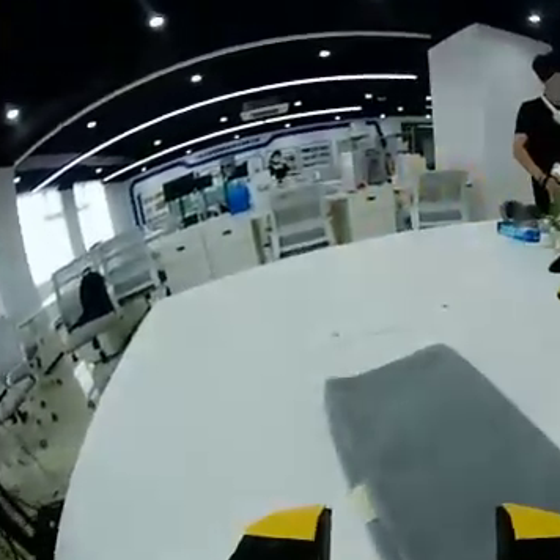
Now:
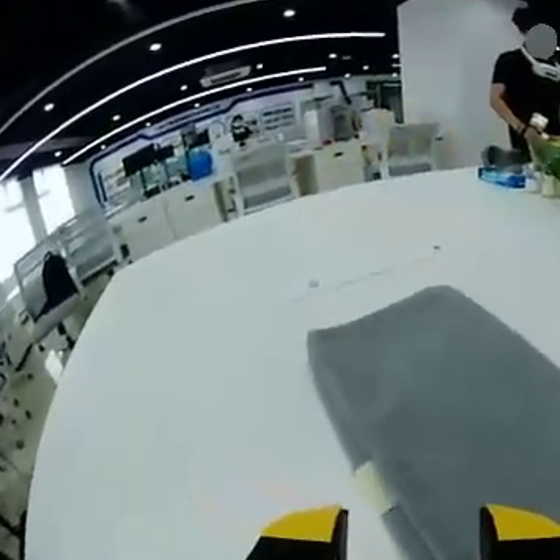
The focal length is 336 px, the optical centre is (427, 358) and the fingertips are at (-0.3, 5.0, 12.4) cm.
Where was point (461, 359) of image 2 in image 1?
[449, 411]
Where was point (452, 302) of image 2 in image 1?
[448, 360]
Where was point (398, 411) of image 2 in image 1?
[395, 450]
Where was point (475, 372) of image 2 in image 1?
[460, 422]
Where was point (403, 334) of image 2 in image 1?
[404, 387]
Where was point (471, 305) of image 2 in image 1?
[464, 364]
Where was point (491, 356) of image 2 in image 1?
[477, 409]
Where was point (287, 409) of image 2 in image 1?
[303, 442]
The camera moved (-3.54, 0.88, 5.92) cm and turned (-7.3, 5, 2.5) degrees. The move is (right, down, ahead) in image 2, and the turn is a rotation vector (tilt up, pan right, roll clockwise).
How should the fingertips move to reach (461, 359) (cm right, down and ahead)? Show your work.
Match in image 1: (449, 411)
Lens distortion: small
Corrected for the turn = (449, 411) rotated by (7.3, -5, -2.5) degrees = (421, 367)
Shift in x = 421 - 461 = -40 px
Pixels from centre = 421 - 427 = -6 px
Depth = (focal length × move right - pixels from centre × move ahead) / shift = (336 × (-3.54) - (-6) × 5.92) / (-40) = (-1189.44 - (-35.52)) / (-40) = -1153.92 / (-40) = 28.8 cm
Right of the camera = (x - centre x) × depth / focal length = (461 - 427) × 28.8 / 336 = 2.9 cm
Down from the camera = (y - centre y) × depth / focal length = (359 - 358) × 28.8 / 336 = 0.1 cm
Offset = (right, down, depth) - fingertips = (2.9, 0.1, 28.8) - (-0.3, 5.0, 12.4) = (3.2, -4.9, 16.4) cm
Between the fingers? no
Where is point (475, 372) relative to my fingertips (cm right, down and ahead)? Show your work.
Match in image 1: (460, 422)
Lens distortion: small
Corrected for the turn = (460, 422) rotated by (7.3, -5, -2.5) degrees = (432, 377)
Shift in x = 432 - 475 = -43 px
Pixels from centre = 432 - 427 = 5 px
Depth = (focal length × move right - pixels from centre × move ahead) / shift = (336 × (-3.54) - 5 × 5.92) / (-43) = (-1189.44 - 29.6) / (-43) = -1219.04 / (-43) = 28.3 cm
Right of the camera = (x - centre x) × depth / focal length = (475 - 427) × 28.3 / 336 = 4.0 cm
Down from the camera = (y - centre y) × depth / focal length = (372 - 358) × 28.3 / 336 = 1.2 cm
Offset = (right, down, depth) - fingertips = (4.0, 1.2, 28.3) - (-0.3, 5.0, 12.4) = (4.3, -3.8, 15.9) cm
Between the fingers? no
